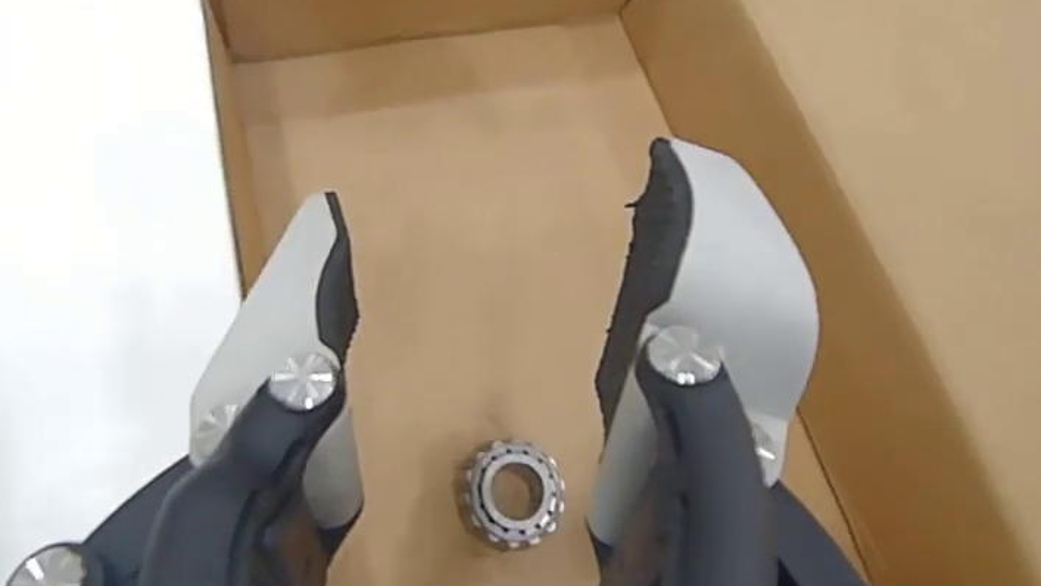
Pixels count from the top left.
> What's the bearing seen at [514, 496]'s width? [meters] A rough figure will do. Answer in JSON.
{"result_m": 0.04}
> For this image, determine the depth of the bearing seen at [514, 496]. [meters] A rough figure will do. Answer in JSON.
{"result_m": 0.25}
